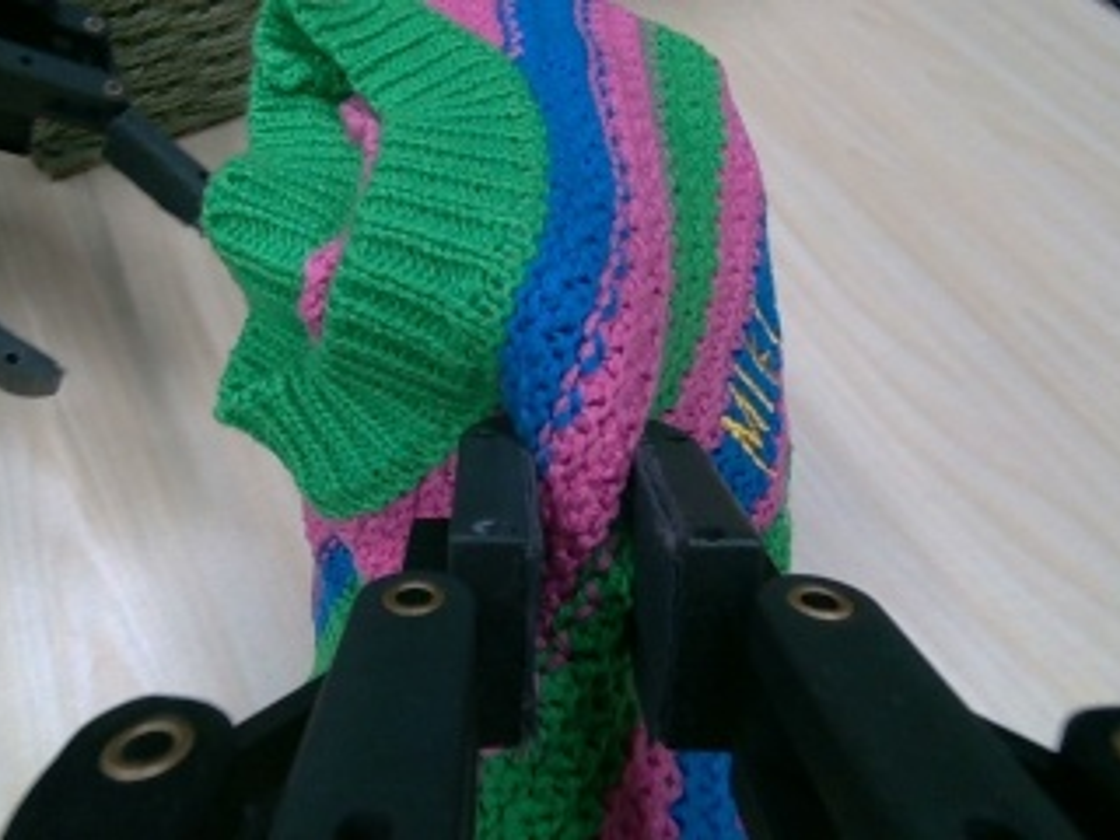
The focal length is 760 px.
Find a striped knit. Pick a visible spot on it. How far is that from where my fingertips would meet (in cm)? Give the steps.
Where the fingertips would meet: at (556, 464), depth: about 11.2 cm
Striped knit: at (484, 215), depth: about 10.4 cm
Forward = object depth - fingertip depth = 10.4 - 11.2 = -0.8 cm
Right of the fingertips: about -1.0 cm
Down from the fingertips: about -3.4 cm
Distance = sqrt(forward^2 + right^2 + down^2) = sqrt((-0.8)^2 + (-1.0)^2 + (-3.4)^2) = 3.6 cm
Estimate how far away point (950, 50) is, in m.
0.363
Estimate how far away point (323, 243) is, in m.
0.122
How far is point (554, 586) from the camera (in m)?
0.091
